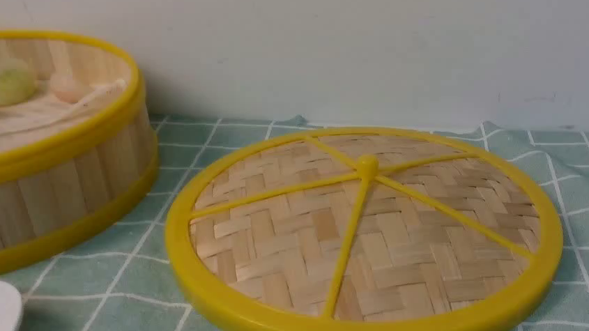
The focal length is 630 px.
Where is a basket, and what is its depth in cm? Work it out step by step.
Position in the image: (365, 238)
Edge pixels: (166, 246), (561, 246)
Apparent span = 561 − 166 = 395 px
Physical span ≈ 24.1 cm
Distance = focal length × physical span / apparent span = 630 × 24.1 / 395 = 38.4 cm
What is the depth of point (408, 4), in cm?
50.9
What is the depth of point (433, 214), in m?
0.39
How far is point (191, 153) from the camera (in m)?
0.52
